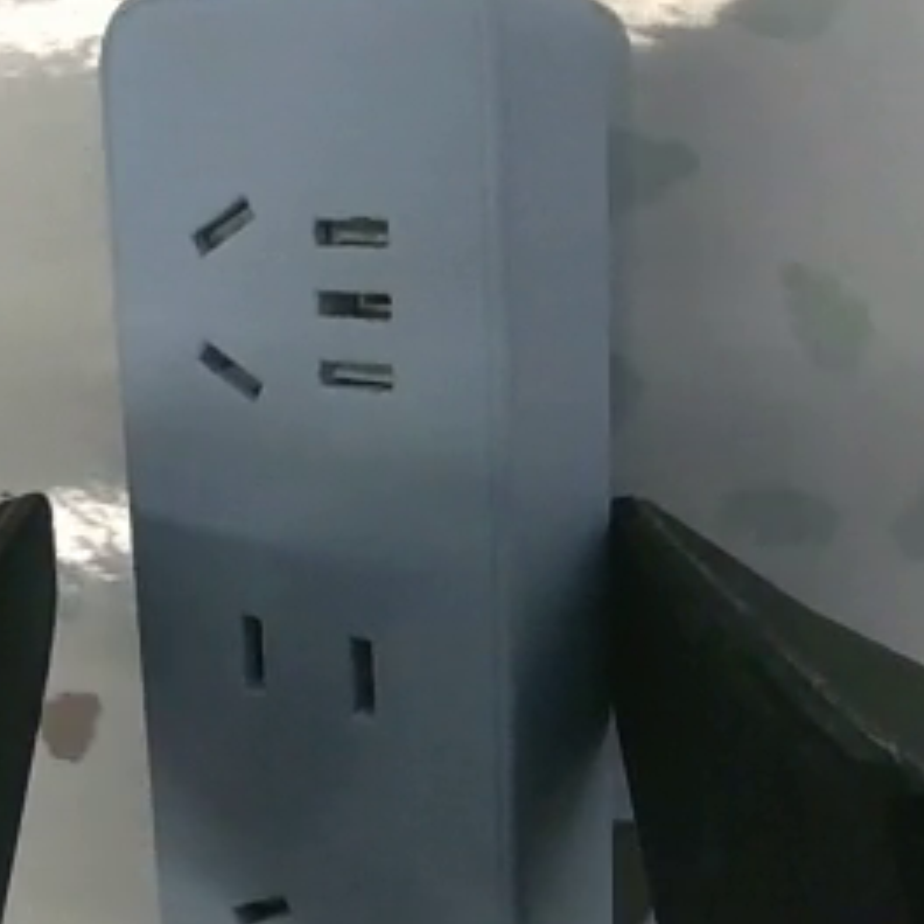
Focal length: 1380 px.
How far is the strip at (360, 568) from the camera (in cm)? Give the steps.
Actual size ≈ 4.6 cm
Endpoints: (134, 568), (607, 568)
Size in the image = 607 - 134 = 473 px
Depth = focal length * actual size / size in the image = 1380 * 4.6 / 473 = 13.4 cm
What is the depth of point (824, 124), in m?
0.138
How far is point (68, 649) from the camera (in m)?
0.177
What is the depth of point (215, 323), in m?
0.127
